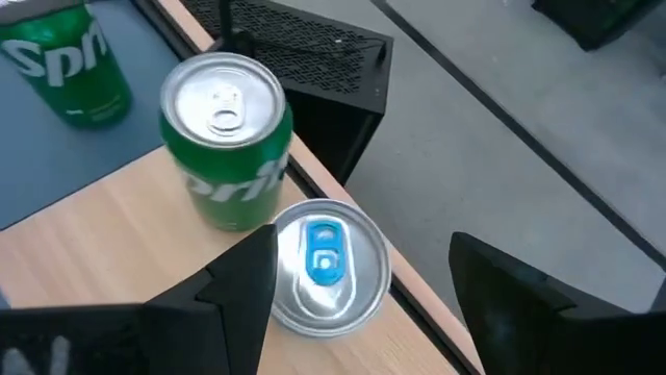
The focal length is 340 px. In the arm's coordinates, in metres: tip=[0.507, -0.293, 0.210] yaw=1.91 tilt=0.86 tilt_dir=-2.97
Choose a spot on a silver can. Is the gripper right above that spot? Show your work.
Silver can: pixel (317, 308)
Where the gripper would land: (313, 313)
Gap right in the picture ≈ -0.014 m
Gap up in the picture ≈ -0.016 m
Picture right, in the arm's axes = (cos(yaw), sin(yaw)) = (cos(1.91), sin(1.91)) = (-0.333, 0.943)
Picture up, in the arm's axes = (-sin(yaw), cos(yaw)) = (-0.943, -0.333)
Move = gap right × picture right + gap up × picture up = -0.014 × (-0.333, 0.943) + (-0.016) × (-0.943, -0.333) = (0.020, -0.008) m
New position = tip + move = (0.507, -0.293) + (0.020, -0.008) = (0.527, -0.301) m
Length of the move = √(0.020² + (-0.008)²) = 0.022 m
Lined up (within 0.02 m)? 0.022 ≥ 0.02, so no
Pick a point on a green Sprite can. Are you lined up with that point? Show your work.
Green Sprite can: pixel (225, 121)
Where the gripper would land: (313, 313)
Gap right in the picture ≈ -0.058 m
Gap up in the picture ≈ 0.064 m
Picture right, in the arm's axes = (cos(yaw), sin(yaw)) = (cos(1.91), sin(1.91)) = (-0.333, 0.943)
Picture up, in the arm's axes = (-sin(yaw), cos(yaw)) = (-0.943, -0.333)
Move = gap right × picture right + gap up × picture up = -0.058 × (-0.333, 0.943) + 0.064 × (-0.943, -0.333) = (-0.041, -0.076) m
New position = tip + move = (0.507, -0.293) + (-0.041, -0.076) = (0.466, -0.369) m
Length of the move = √((-0.041)² + (-0.076)²) = 0.086 m
Lined up (within 0.02 m)? 0.086 ≥ 0.02, so no
